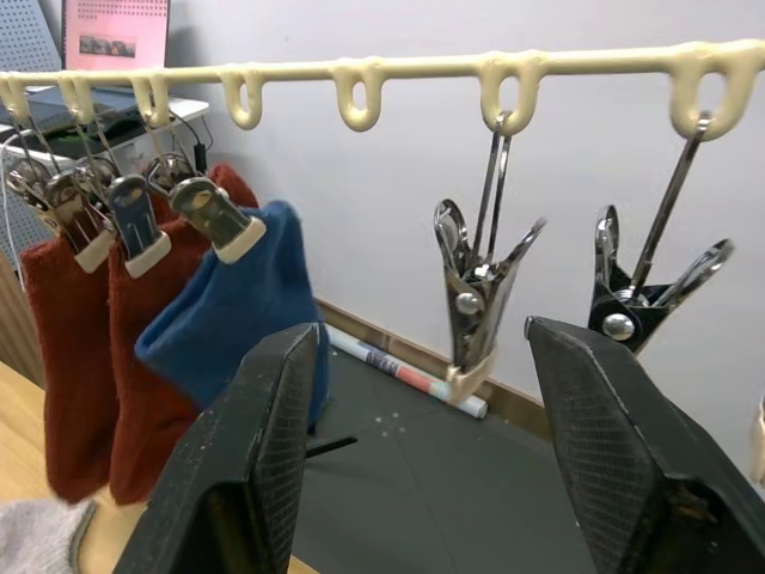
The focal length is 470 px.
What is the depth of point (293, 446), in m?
0.08
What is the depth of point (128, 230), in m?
0.19
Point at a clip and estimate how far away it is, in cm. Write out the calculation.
Location: (147, 244)
Edges: (125, 175), (151, 266)
Size in pixels = √((151 - 125)² + (266 - 175)²) = 95 px
True size ≈ 3.8 cm
Depth = focal length × true size / size in pixels = 470 × 3.8 / 95 = 18.8 cm
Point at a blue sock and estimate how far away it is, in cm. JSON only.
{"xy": [176, 341], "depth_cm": 19.3}
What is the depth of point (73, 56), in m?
1.32
